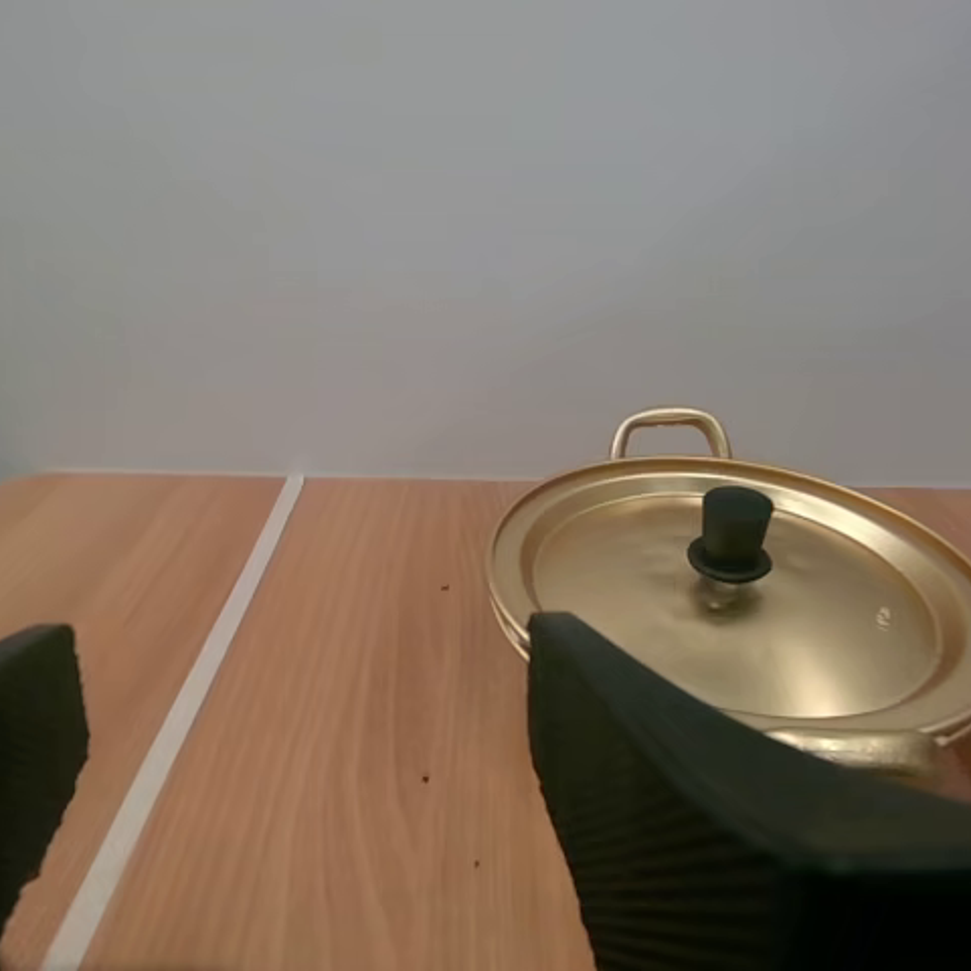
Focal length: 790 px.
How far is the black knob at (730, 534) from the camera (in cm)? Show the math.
Actual size ≈ 3.3 cm
Edges: (730, 486), (730, 581)
Size in pixels = 581 − 486 = 95 px
Depth = focal length × actual size ÷ size in pixels = 790 × 3.3 ÷ 95 = 27.4 cm
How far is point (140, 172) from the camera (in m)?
0.45
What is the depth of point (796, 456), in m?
0.47
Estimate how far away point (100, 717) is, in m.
0.34
